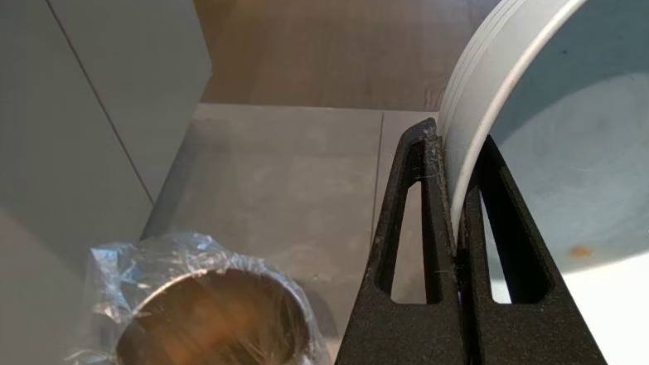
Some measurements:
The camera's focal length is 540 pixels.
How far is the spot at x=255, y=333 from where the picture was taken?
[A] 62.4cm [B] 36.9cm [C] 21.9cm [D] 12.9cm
A
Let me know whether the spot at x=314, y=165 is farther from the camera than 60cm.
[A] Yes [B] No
A
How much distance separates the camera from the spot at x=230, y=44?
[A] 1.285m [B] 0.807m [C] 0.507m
A
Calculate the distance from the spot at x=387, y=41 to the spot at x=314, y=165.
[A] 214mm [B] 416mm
B
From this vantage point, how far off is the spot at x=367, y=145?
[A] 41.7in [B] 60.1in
A
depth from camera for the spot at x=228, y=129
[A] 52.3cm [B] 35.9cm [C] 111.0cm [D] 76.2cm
C
